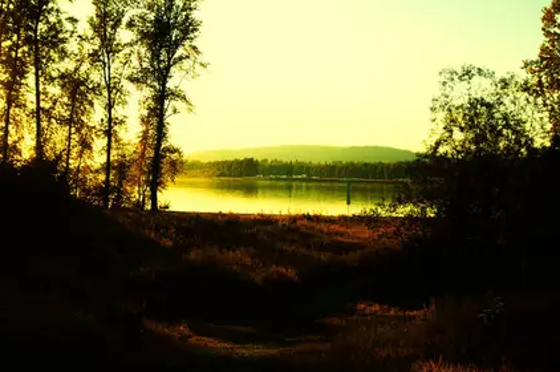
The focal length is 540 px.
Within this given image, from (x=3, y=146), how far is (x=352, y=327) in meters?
28.1

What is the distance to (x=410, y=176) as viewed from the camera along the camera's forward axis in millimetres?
17453

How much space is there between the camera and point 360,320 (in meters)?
12.8

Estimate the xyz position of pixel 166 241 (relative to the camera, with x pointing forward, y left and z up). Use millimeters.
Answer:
(21107, 4381, -2131)

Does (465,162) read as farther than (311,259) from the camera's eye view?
No

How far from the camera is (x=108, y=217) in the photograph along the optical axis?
22.7m

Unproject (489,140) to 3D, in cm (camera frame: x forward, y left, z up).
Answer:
(1661, -642, 140)

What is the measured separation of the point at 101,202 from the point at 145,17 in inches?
521

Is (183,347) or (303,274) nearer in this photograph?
(183,347)

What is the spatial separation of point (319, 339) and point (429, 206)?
7082 mm

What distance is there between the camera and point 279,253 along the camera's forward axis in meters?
21.9

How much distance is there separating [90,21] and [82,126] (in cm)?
767

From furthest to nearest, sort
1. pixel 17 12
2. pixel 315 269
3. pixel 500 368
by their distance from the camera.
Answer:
pixel 17 12 > pixel 315 269 > pixel 500 368

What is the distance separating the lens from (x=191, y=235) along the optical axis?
24336 millimetres

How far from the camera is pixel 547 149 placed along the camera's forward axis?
15472 mm

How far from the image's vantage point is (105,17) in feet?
125

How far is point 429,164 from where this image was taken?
1680 centimetres

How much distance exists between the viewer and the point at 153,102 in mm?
38575

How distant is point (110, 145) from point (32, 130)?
5991 millimetres

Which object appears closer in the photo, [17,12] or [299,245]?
[299,245]

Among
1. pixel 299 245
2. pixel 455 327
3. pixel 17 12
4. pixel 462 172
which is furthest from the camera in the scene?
pixel 17 12

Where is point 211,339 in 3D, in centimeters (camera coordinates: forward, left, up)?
(1146, 143, -321)

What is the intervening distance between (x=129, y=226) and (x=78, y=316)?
1332 cm
